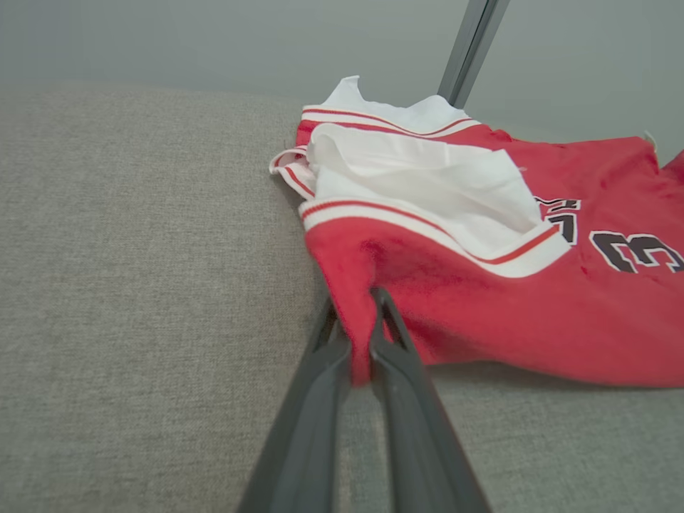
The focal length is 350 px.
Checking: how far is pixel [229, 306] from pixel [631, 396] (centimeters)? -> ~19.4 centimeters
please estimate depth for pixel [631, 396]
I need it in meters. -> ~0.159 meters
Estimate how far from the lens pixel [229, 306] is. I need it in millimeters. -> ~162 millimeters
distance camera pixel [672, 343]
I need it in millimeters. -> ~163 millimeters
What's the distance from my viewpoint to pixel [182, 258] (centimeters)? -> ~17.6 centimeters
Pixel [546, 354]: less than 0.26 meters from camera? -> Yes
